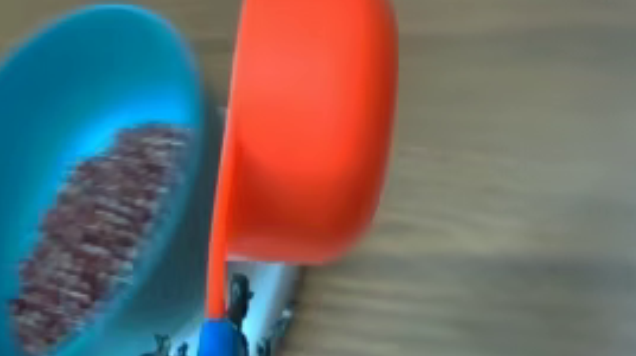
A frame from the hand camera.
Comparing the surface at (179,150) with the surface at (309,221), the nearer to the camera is the surface at (309,221).
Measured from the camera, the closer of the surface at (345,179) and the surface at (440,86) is the surface at (345,179).
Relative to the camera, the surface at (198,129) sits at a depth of 275 mm.
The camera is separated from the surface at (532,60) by 347 mm.
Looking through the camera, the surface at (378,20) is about 129 mm away.
